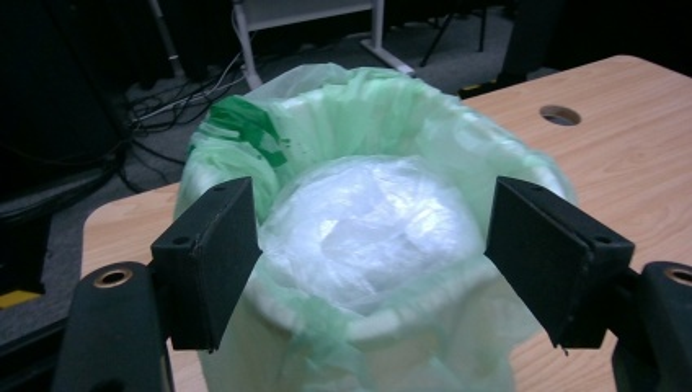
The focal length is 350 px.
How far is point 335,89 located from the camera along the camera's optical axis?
8.01 inches

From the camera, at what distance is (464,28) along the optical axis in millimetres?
2294

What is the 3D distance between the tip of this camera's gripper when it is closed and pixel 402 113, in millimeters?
117

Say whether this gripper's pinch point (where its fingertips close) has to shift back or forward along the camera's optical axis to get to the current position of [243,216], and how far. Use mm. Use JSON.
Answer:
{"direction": "back", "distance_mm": 20}

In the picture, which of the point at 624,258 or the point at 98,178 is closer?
the point at 624,258

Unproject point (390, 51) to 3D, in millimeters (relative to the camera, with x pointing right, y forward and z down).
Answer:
(272, 2064, -842)

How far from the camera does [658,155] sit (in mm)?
391

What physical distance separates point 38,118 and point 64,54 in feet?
0.70

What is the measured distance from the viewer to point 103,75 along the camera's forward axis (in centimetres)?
131.8

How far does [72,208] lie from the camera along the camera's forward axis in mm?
1223

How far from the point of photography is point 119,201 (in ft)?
1.14

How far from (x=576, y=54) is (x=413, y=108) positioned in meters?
1.47

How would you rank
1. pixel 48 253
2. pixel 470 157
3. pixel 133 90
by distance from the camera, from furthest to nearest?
pixel 133 90
pixel 48 253
pixel 470 157

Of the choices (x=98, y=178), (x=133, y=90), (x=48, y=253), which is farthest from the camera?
(x=133, y=90)

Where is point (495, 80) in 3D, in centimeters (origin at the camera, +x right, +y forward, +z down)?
(76.8, 179.0, -58.2)

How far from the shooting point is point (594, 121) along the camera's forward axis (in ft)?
1.44

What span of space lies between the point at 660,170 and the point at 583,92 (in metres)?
0.17

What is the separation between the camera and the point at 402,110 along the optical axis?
212mm

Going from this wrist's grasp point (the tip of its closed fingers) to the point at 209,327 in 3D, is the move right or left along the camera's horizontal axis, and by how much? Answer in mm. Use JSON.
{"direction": "left", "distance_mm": 38}

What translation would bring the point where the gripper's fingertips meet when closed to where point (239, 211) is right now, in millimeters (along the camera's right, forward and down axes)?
(-37, -23, -3)

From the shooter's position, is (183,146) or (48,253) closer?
(48,253)

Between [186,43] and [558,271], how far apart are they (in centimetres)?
206.5

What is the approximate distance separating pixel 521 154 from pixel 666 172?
1.085 feet

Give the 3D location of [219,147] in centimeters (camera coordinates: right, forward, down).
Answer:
(-5.4, 15.4, -2.1)

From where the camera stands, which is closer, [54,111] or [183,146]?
[54,111]

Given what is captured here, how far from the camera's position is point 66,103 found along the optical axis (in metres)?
1.12
